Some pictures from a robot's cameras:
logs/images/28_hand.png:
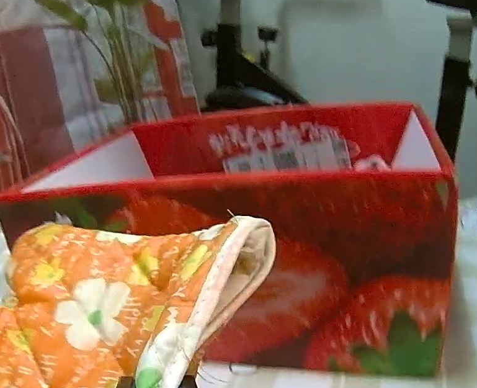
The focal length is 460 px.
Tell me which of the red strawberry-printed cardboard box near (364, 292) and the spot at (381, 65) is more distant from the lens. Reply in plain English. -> The spot at (381, 65), by depth.
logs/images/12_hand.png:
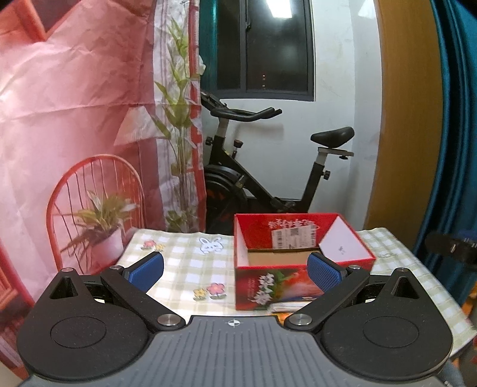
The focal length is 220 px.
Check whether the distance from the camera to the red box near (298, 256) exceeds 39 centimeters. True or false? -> true
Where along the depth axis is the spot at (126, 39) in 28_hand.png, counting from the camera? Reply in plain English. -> It's 98.2 centimeters away.
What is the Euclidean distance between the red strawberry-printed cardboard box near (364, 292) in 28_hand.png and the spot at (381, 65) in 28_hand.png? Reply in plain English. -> It comes to 116.9 centimeters.
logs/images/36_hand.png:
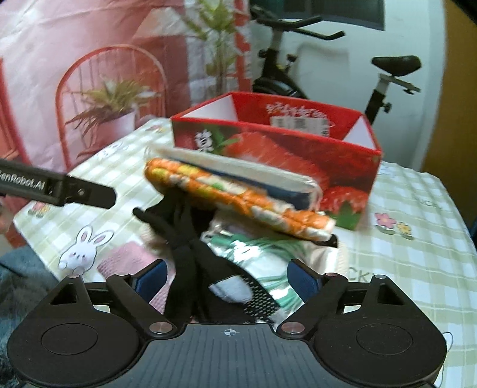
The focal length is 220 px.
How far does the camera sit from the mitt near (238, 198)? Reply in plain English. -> Looks like 19.5 centimeters.
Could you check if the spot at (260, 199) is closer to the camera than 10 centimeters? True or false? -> false
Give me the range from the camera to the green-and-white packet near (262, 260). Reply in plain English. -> 21.2 centimeters from the camera.
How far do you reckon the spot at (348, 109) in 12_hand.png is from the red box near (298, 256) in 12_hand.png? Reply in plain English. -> Looks like 113.0 centimeters.
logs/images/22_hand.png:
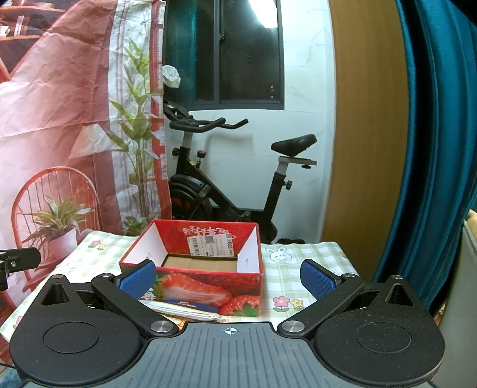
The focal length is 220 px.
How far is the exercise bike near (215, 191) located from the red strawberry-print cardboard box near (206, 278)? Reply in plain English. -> Roughly 95.0 centimeters.
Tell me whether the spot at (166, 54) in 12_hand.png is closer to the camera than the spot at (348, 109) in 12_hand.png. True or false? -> true
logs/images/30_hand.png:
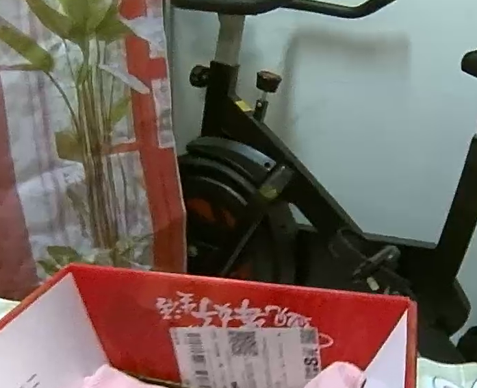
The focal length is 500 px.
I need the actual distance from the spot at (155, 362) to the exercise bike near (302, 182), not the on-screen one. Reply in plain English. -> I get 71.9 centimeters.
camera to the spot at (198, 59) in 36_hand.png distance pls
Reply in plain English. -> Its depth is about 79.3 centimeters.
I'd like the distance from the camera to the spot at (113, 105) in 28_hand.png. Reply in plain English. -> It's roughly 96.4 centimeters from the lens.
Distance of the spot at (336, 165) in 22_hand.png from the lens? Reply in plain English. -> The depth is 74.7 centimeters.
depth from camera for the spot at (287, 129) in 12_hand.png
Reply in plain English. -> That's 140.4 centimeters.
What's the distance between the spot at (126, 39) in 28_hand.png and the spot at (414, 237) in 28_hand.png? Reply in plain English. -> About 90.3 centimeters apart.
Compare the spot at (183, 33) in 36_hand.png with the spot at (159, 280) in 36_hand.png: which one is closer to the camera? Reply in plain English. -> Should be the spot at (159, 280) in 36_hand.png.
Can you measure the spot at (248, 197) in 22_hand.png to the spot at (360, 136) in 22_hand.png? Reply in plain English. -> They're about 96.8 centimeters apart.
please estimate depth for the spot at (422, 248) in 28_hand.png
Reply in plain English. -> About 22.8 centimeters from the camera.
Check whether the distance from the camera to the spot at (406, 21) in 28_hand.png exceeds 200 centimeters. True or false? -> false
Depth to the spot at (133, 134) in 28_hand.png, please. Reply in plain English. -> The depth is 50.6 centimeters.
